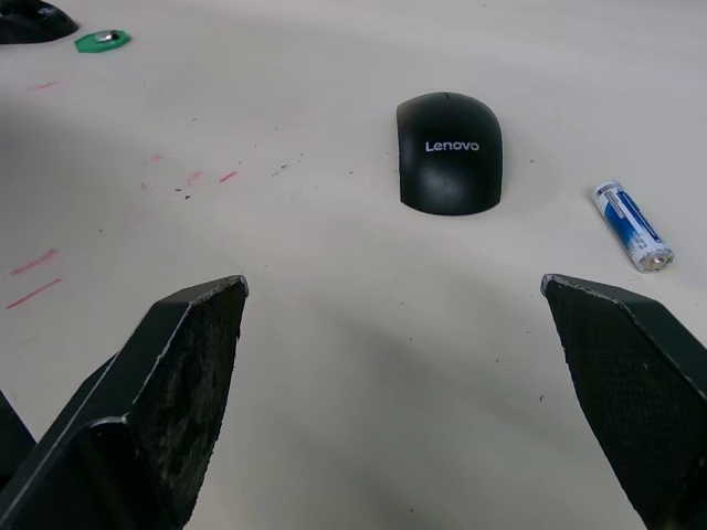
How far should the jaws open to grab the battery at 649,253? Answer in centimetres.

It's about 1.4 centimetres across.

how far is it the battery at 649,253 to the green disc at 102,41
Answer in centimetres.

I'd say 48.2 centimetres.

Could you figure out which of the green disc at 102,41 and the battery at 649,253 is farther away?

The green disc is further.

